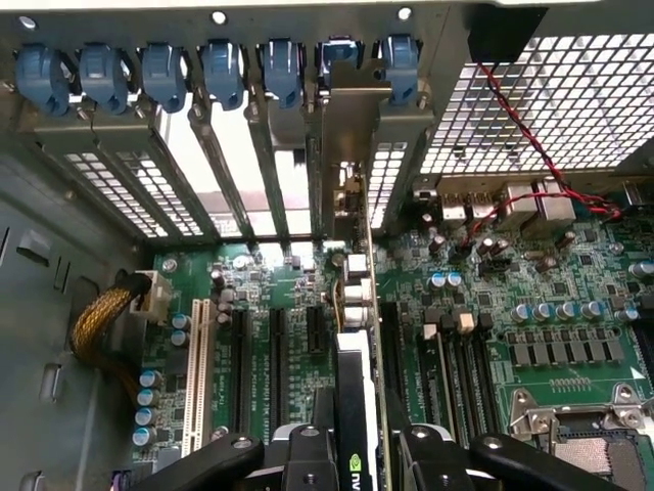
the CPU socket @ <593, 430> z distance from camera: 204 millimeters
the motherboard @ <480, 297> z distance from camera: 230 millimeters
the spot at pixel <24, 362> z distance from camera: 143 millimeters
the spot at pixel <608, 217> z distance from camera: 248 millimeters
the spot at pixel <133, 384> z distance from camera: 207 millimeters
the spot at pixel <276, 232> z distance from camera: 235 millimeters
